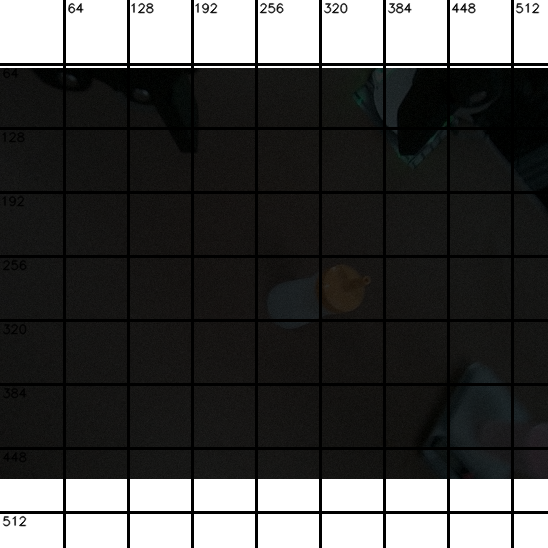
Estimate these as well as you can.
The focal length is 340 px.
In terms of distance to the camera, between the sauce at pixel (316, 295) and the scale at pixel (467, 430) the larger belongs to the scale.
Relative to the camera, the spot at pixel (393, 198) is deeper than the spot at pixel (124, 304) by 21.4 cm.
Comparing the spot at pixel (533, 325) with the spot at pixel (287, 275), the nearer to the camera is the spot at pixel (287, 275).
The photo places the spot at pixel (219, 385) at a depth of 45.9 cm.
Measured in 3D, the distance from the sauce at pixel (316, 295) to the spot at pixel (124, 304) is 24.5 cm.
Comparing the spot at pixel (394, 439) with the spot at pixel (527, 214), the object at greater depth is the spot at pixel (527, 214).
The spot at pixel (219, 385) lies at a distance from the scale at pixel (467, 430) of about 41.0 cm.
